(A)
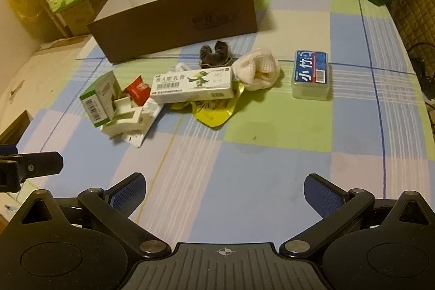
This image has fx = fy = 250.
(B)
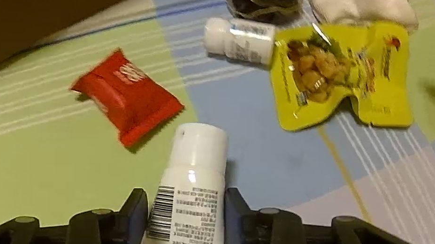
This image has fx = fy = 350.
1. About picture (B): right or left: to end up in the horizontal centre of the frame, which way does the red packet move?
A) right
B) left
A
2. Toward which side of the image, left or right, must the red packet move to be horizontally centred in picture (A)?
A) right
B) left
A
